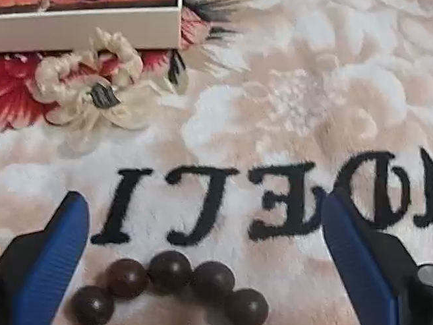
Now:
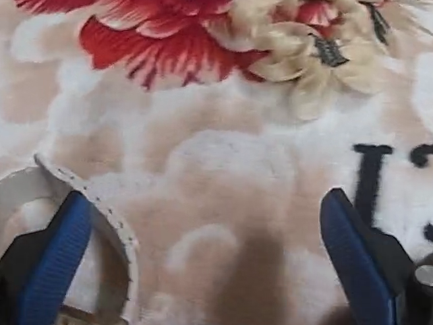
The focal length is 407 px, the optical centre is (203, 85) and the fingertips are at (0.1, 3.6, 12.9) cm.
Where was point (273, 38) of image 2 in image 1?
[56, 91]
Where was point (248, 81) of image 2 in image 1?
[47, 125]
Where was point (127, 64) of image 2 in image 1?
out of view
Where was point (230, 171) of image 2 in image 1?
[23, 192]
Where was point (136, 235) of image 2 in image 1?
out of view
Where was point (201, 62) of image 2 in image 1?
[17, 113]
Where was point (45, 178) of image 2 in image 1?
out of view
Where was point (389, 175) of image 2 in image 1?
[141, 191]
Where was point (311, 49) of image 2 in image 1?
[83, 96]
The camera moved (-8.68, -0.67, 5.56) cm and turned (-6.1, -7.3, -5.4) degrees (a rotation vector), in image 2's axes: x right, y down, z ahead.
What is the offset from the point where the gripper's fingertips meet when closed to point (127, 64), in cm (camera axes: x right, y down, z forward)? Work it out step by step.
Match in image 1: out of view, so can't triangulate
Depth by eye ~ 19.9 cm
Right of the camera = (x - centre x) * depth / focal length = (127 - 203) * 19.9 / 407 = -3.7 cm
Down from the camera = (y - centre y) * depth / focal length = (64 - 85) * 19.9 / 407 = -1.0 cm
Offset = (right, down, depth) - fingertips = (-3.7, -1.0, 19.9) - (0.1, 3.6, 12.9) = (-3.8, -4.6, 7.0) cm
Would the fingertips close on that exact spot? no
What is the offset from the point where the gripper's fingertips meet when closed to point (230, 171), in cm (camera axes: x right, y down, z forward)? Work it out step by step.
Match in image 1: (23, 192)
Lens distortion: too large to triangulate
Depth by eye ~ 16.0 cm
Right of the camera = (x - centre x) * depth / focal length = (230 - 203) * 16.0 / 407 = 1.1 cm
Down from the camera = (y - centre y) * depth / focal length = (171 - 85) * 16.0 / 407 = 3.4 cm
Offset = (right, down, depth) - fingertips = (1.1, 3.4, 16.0) - (0.1, 3.6, 12.9) = (1.0, -0.2, 3.1) cm
Would the fingertips close on that exact spot? no
